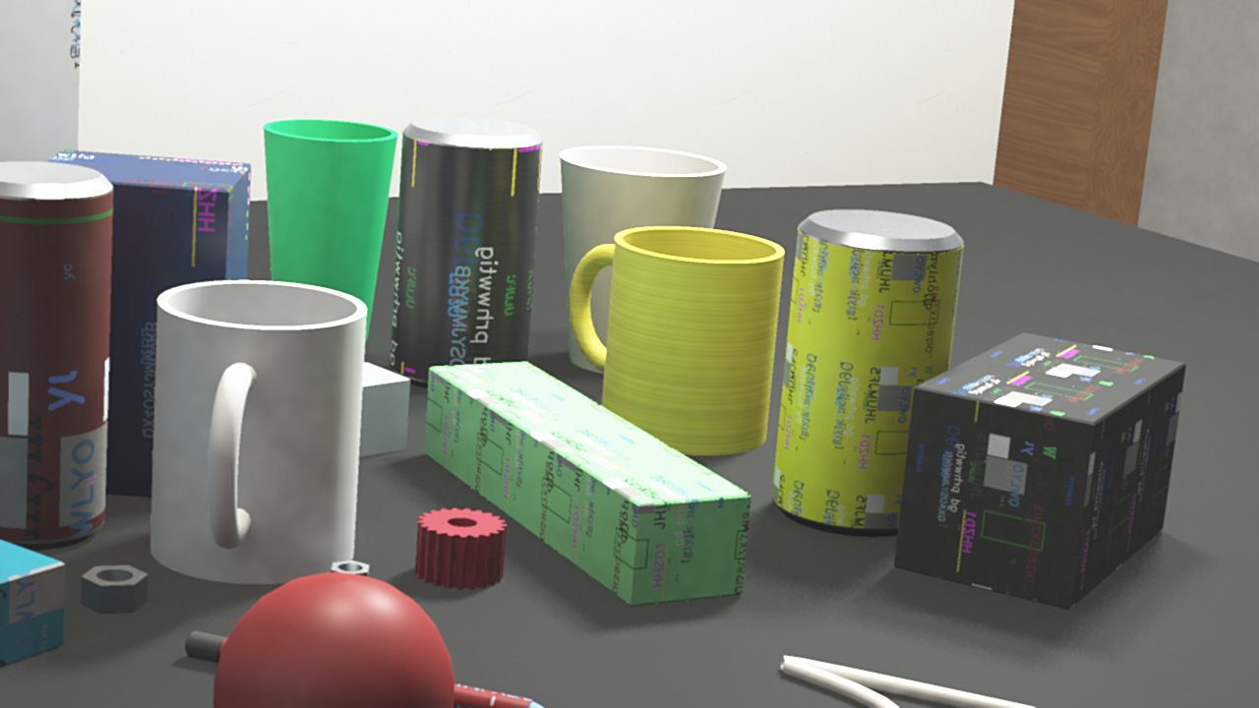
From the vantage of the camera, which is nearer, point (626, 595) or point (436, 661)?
point (436, 661)

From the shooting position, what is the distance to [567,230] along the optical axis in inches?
45.02

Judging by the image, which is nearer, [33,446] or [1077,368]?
[33,446]

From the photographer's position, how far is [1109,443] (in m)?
0.864

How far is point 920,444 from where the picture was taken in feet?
2.877

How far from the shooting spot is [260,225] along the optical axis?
4.704ft

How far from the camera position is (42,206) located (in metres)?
0.800

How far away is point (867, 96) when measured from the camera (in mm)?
1749

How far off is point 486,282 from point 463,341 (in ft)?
0.098

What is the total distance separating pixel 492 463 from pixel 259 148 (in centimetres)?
63.3

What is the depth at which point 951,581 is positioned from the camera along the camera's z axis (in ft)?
2.891

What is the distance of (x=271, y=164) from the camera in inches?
44.67

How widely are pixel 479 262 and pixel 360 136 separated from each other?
143 millimetres

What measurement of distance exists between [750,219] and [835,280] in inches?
27.04

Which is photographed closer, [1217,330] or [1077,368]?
[1077,368]

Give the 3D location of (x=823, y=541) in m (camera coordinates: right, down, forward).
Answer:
(0.077, 0.074, 0.916)

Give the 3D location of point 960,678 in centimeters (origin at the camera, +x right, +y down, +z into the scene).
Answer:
(11.2, 11.0, 78.4)
